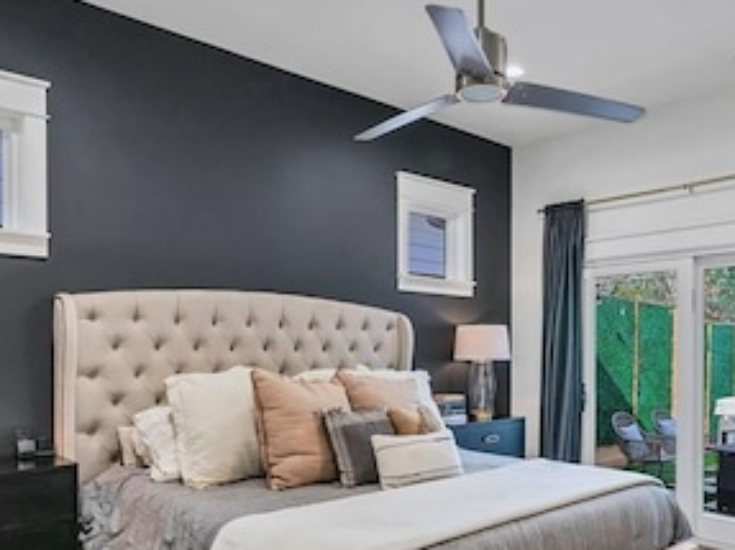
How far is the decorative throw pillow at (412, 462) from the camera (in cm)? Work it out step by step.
Opposite edges: (375, 464), (457, 448)
Physical span ≈ 35.8 cm
Span in pixels = √((457 - 375)² + (464 - 448)²) = 84 px
Focal length ≈ 680 px
Depth = focal length · physical span / span in pixels = 680 · 35.8 / 84 = 289.8 cm
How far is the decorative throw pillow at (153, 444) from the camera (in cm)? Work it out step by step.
Opposite edges: (149, 407), (162, 482)
Physical span ≈ 34.7 cm
Span in pixels = √((162 - 149)² + (482 - 407)²) = 76 px
Depth = focal length · physical span / span in pixels = 680 · 34.7 / 76 = 310.5 cm
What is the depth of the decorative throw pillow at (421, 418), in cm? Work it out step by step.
Opposite edges: (385, 409), (450, 434)
Physical span ≈ 32.3 cm
Span in pixels = √((450 - 385)² + (434 - 409)²) = 70 px
Depth = focal length · physical span / span in pixels = 680 · 32.3 / 70 = 313.8 cm
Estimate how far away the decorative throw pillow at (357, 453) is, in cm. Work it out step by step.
Opposite edges: (356, 411), (356, 486)
Physical span ≈ 32.8 cm
Span in pixels = 486 - 411 = 75 px
Depth = focal length · physical span / span in pixels = 680 · 32.8 / 75 = 297.4 cm
